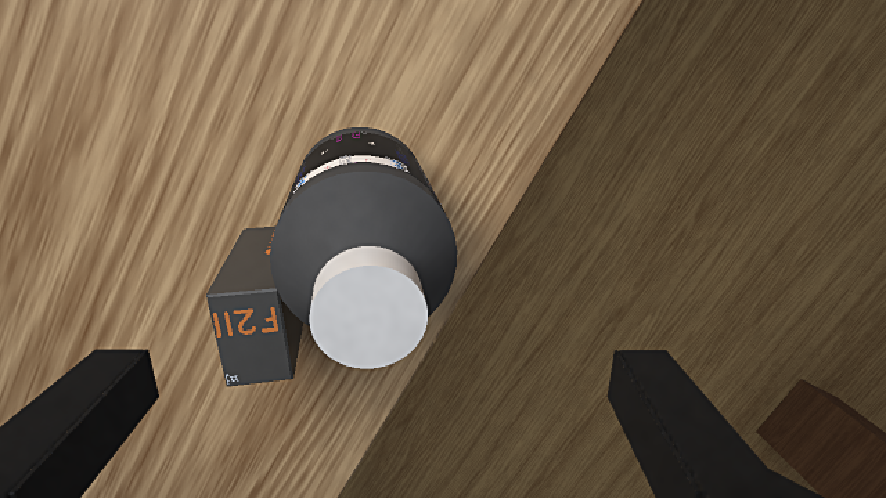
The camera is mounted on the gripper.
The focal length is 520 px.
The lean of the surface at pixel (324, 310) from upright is 90 deg.
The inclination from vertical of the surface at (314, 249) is 35 deg.
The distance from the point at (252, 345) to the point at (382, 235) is 7.8 centimetres.
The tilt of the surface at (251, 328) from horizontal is 0 deg.
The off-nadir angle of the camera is 24 deg.
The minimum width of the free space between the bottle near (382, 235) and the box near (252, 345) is 0.5 centimetres.
